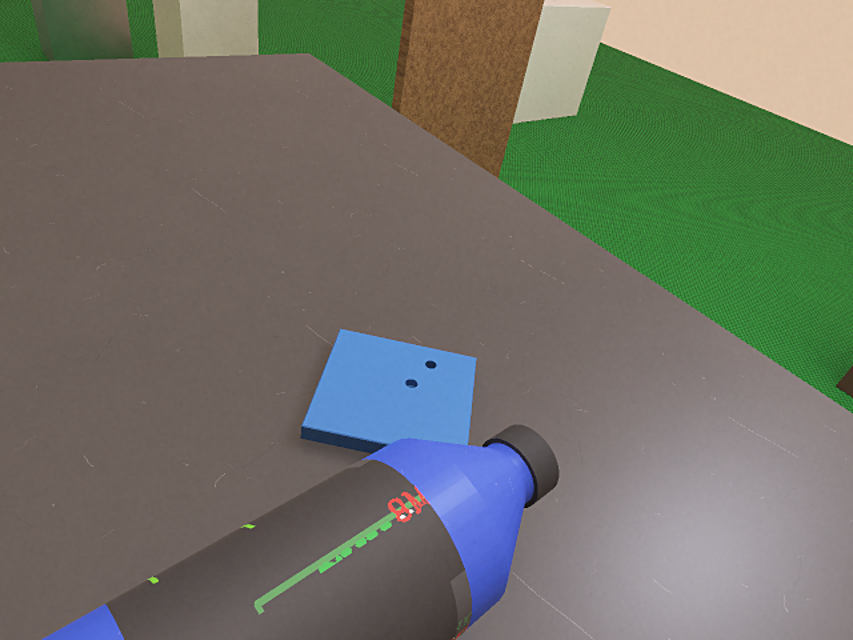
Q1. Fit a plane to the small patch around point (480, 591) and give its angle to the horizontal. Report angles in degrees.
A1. 68°

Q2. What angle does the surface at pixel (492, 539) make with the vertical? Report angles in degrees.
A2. 46°

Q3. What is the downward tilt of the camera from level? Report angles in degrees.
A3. 38°

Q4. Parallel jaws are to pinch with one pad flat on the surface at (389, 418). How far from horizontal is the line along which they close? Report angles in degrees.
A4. 90°

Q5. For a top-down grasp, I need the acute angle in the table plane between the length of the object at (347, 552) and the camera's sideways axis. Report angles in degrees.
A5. 41°

